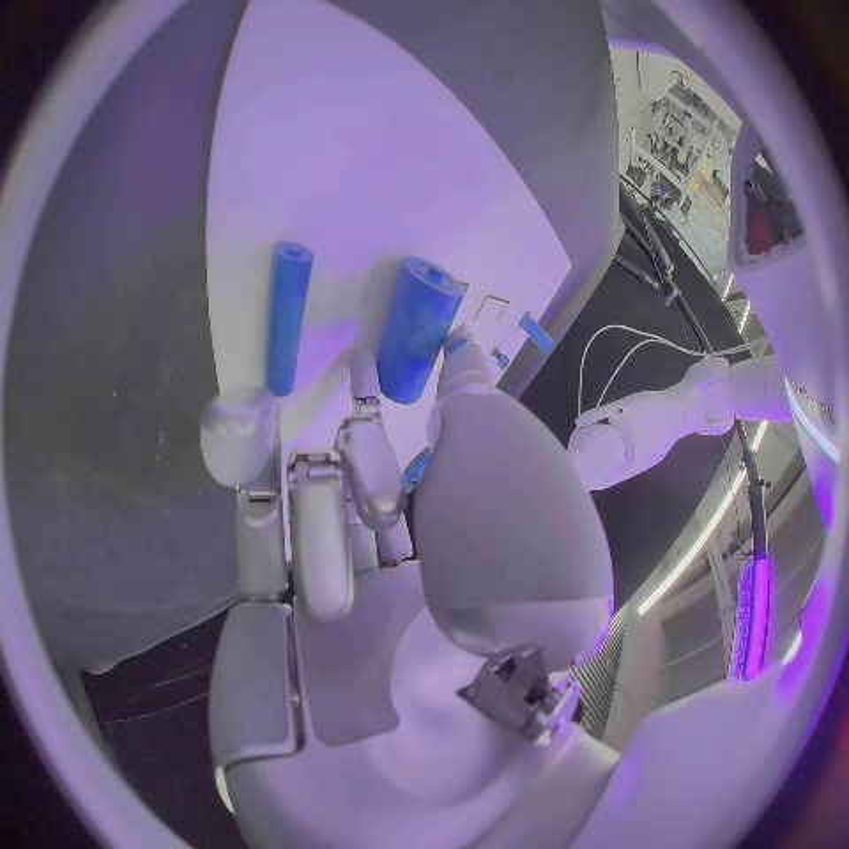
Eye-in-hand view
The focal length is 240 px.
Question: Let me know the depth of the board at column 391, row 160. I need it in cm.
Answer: 7.1 cm

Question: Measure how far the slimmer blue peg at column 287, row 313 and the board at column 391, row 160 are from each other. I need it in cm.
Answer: 6.2 cm

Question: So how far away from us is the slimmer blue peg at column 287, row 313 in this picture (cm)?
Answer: 7.3 cm

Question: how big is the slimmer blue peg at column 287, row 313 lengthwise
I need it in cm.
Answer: 5.0 cm

